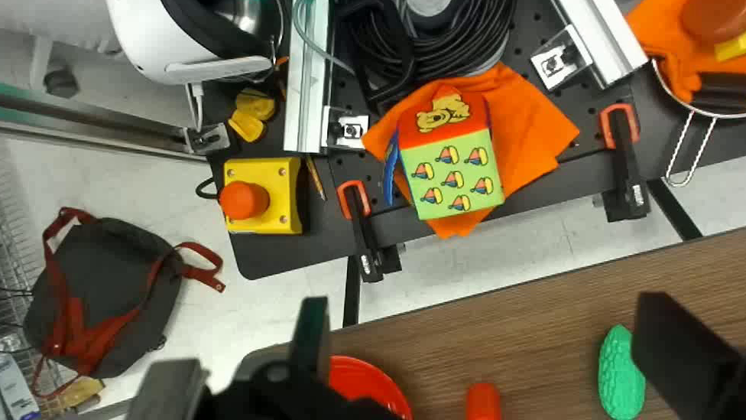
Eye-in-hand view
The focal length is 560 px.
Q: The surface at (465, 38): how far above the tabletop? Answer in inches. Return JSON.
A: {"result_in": 0.9}
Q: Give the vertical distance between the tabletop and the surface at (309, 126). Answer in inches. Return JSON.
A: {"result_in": 1.5}
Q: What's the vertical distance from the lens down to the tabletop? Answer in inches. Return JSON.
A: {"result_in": 23.5}
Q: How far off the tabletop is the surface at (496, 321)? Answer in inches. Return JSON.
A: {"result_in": 0.0}
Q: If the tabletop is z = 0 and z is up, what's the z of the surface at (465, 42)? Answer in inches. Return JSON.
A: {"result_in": 1.0}
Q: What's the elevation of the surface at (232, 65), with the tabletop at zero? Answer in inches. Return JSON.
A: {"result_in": 4.0}
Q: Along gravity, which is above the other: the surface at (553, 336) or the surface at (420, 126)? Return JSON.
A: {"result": "surface at (420, 126)"}
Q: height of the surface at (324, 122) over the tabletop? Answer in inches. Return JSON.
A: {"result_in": 1.3}
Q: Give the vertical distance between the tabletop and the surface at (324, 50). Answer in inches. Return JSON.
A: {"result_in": 1.7}
